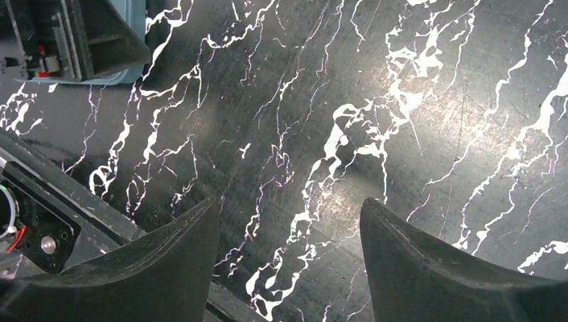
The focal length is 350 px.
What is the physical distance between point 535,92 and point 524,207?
88mm

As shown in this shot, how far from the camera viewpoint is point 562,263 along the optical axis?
261 mm

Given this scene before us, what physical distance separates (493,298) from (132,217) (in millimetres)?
376

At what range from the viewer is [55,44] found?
0.724ft

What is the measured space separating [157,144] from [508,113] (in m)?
0.32

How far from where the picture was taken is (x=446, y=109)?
275 millimetres

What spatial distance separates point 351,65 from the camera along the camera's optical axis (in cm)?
29.4

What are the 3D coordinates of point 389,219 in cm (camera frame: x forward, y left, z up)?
(11.3, -3.5, -1.9)

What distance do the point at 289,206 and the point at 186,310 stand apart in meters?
0.22

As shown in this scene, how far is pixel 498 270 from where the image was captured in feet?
0.24

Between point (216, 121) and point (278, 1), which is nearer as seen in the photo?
point (278, 1)

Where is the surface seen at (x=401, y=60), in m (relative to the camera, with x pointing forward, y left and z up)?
(0.282, -0.096, 0.082)

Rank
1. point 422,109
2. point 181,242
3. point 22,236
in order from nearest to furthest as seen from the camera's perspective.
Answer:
point 181,242 → point 422,109 → point 22,236

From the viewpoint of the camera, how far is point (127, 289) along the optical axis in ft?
0.22

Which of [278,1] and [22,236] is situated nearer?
[278,1]

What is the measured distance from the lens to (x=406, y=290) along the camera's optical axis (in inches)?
3.41

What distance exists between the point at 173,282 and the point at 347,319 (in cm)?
26.2

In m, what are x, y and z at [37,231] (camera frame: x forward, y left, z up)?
(0.403, 0.282, -0.081)

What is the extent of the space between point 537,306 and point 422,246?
0.153 ft

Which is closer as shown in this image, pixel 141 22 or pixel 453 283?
pixel 453 283

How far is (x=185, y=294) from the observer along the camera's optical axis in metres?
0.10

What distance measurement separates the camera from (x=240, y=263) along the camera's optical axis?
0.34 m

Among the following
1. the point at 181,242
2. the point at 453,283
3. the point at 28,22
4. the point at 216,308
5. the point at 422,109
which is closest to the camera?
the point at 453,283
